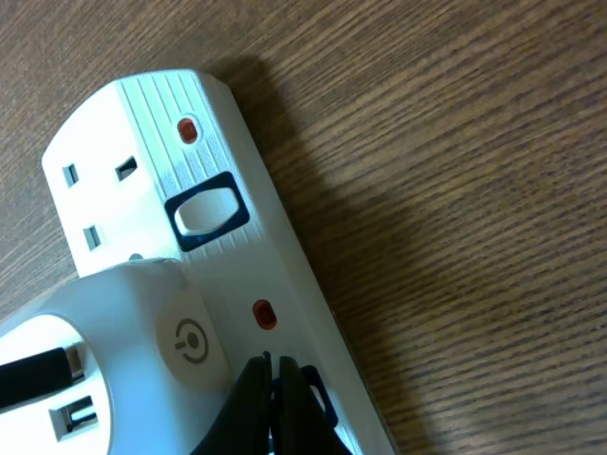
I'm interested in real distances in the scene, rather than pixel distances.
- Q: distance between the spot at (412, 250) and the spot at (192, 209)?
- 0.058 metres
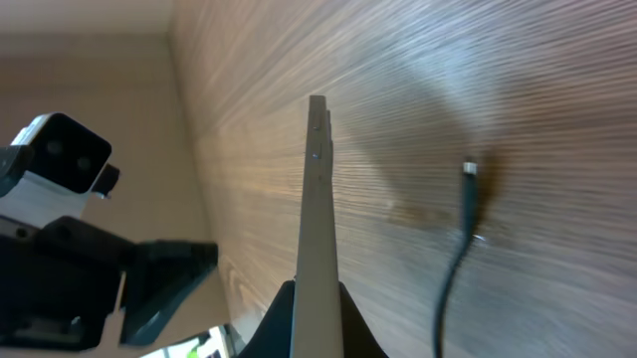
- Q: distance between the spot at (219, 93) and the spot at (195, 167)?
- 0.362 metres
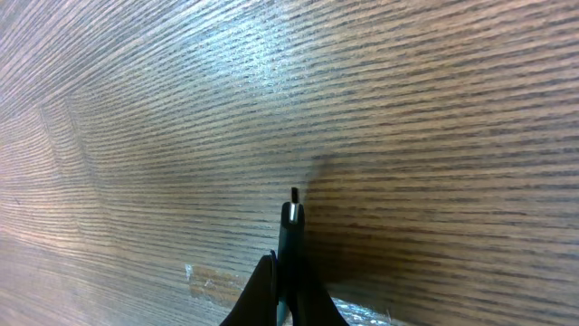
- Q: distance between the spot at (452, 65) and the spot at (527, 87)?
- 0.015 metres
